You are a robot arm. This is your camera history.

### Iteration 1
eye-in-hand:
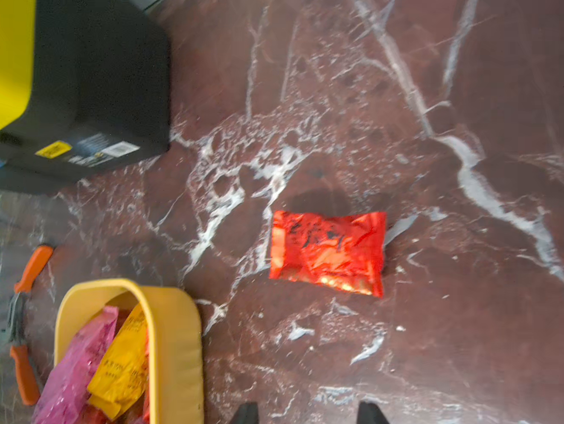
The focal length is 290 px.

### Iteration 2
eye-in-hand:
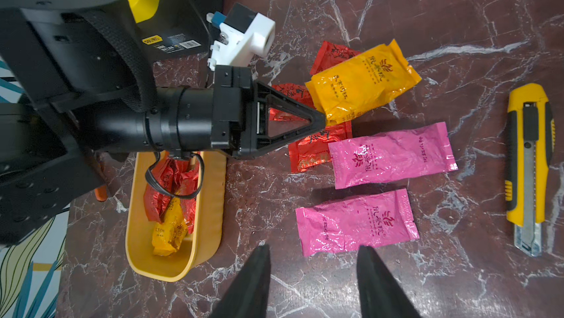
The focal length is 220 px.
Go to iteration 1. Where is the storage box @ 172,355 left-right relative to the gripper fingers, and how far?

Roughly 4.6 in left.

